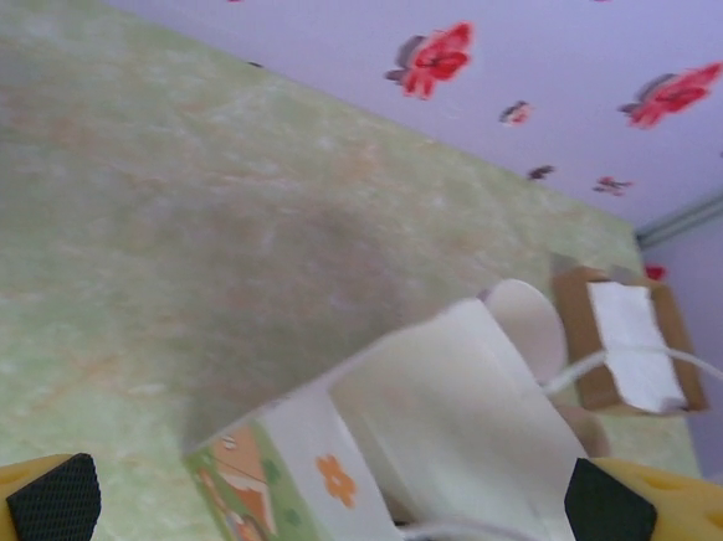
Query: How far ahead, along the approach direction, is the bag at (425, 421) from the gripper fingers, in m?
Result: 0.183 m
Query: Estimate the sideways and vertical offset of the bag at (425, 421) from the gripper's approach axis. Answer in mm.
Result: 64 mm right / 164 mm down
